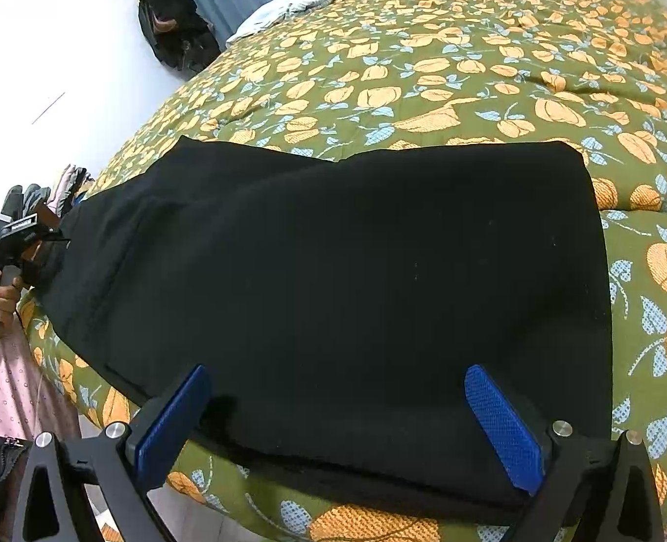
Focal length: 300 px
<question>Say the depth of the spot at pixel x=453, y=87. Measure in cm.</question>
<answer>About 24.5 centimeters.</answer>
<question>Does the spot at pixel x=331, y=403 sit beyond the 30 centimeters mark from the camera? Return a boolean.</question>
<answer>False</answer>
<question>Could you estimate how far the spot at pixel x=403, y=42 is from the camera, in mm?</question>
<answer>I'd estimate 320 millimeters.</answer>
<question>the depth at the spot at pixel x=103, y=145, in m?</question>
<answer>I'd say 1.546 meters.</answer>
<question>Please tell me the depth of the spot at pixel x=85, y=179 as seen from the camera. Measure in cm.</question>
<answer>It's about 124.1 centimeters away.</answer>
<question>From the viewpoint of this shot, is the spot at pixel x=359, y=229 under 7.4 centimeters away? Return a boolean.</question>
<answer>False</answer>
